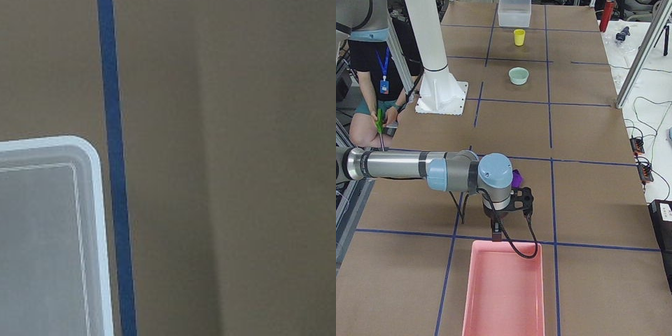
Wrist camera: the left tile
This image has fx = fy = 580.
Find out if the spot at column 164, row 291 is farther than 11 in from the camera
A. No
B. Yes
B
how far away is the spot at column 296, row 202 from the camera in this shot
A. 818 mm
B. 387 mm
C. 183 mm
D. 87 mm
B
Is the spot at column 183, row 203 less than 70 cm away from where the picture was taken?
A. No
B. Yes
B
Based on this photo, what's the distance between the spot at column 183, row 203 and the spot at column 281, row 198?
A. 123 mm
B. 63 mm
B
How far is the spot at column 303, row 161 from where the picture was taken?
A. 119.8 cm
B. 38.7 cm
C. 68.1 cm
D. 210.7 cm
B
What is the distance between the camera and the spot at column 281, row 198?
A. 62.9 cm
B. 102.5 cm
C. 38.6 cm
C
